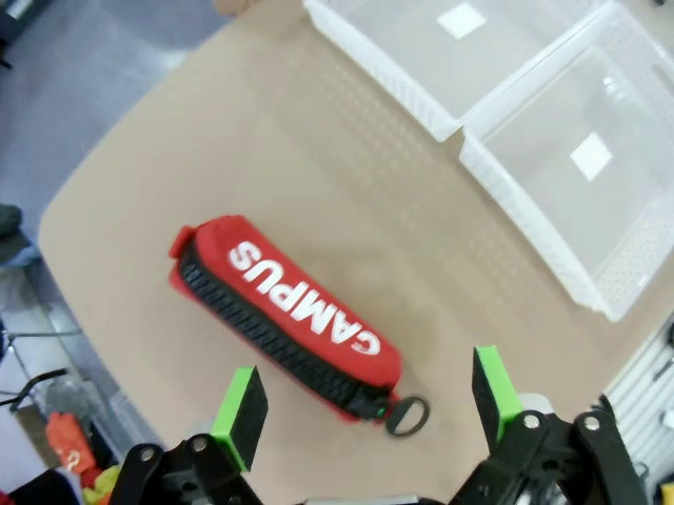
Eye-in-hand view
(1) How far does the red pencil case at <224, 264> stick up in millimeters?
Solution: approx. 104 millimetres
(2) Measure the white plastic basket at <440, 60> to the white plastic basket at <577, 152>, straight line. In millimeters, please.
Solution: approx. 176 millimetres
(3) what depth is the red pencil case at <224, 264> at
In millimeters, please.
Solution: approx. 279 millimetres
